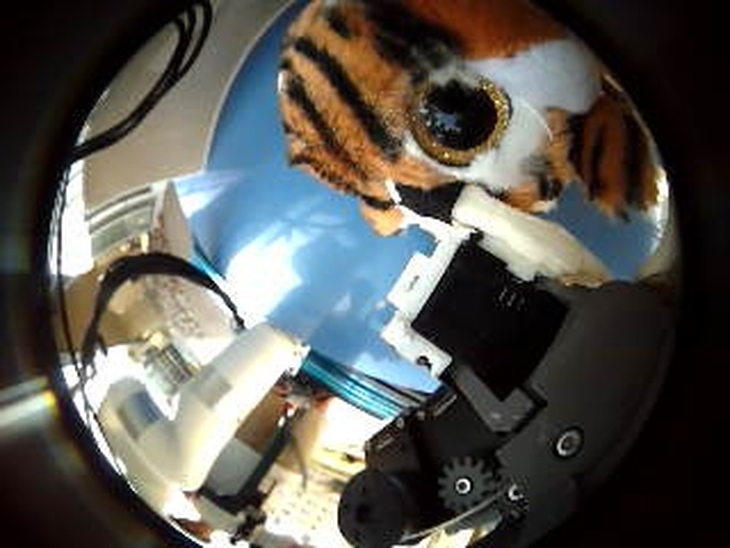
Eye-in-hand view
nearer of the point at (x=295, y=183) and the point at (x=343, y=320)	point at (x=295, y=183)
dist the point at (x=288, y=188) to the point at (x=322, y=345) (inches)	6.3
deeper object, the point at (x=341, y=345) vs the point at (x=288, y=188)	point at (x=341, y=345)
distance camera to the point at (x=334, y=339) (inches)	6.5
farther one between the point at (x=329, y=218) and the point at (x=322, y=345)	point at (x=322, y=345)
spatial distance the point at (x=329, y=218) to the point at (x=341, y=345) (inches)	4.9
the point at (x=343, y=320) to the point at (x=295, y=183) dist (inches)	4.5
